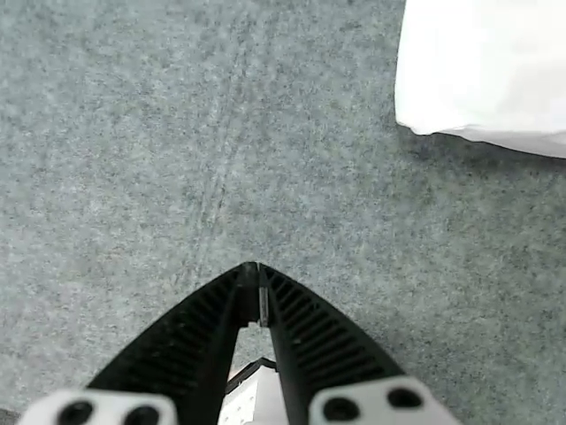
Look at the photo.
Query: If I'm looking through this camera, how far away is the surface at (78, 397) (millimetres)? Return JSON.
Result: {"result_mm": 74}
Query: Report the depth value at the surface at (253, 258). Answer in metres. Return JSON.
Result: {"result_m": 0.25}
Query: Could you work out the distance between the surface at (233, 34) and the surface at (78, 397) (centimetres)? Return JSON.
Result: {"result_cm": 21}
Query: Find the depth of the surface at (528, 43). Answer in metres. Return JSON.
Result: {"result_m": 0.21}
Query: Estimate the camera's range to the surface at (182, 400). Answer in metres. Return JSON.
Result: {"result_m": 0.08}
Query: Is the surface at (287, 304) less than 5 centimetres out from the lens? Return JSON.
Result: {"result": false}
